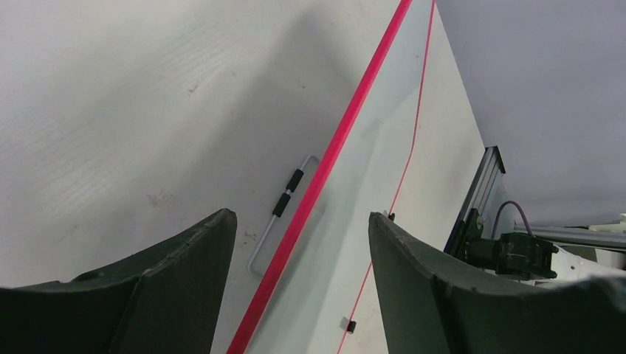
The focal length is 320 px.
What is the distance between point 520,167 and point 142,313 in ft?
3.125

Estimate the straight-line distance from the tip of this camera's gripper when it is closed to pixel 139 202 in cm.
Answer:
17.2

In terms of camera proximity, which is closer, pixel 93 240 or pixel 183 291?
pixel 183 291

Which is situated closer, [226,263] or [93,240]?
[226,263]

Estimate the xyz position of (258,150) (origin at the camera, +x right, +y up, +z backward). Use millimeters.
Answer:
(-56, 32, -335)

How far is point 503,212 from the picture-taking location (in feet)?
2.784

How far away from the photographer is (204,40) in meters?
0.295

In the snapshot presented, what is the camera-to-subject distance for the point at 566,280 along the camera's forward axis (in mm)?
549

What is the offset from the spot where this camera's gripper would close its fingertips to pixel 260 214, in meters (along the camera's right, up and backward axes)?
(-0.048, -0.019, -0.186)

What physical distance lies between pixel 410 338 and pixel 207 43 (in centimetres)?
29.9

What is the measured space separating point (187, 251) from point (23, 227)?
0.191m

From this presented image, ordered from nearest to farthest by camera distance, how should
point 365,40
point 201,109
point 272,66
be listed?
point 201,109 → point 272,66 → point 365,40

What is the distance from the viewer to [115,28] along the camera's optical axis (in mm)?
246

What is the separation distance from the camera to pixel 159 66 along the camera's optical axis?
10.54 inches

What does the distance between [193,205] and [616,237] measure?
996 mm

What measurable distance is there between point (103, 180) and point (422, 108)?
0.504 meters

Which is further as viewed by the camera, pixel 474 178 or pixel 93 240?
pixel 474 178

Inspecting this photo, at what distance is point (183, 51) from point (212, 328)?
0.248 metres

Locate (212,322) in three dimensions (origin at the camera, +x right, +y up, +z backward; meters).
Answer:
(-0.037, -0.053, -0.118)

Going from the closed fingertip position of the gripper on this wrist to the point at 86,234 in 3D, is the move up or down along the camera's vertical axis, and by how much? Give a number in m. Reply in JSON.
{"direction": "down", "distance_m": 0.022}

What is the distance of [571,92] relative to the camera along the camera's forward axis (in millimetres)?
645

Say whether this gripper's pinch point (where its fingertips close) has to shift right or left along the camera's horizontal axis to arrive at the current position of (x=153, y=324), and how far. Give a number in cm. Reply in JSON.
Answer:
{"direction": "left", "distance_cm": 3.2}

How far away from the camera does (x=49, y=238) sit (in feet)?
0.714

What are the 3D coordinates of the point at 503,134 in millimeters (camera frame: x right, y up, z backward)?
(476, 115, -784)

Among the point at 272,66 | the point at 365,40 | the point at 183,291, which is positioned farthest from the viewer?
the point at 365,40

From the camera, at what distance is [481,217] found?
742 mm

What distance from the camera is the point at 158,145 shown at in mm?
267
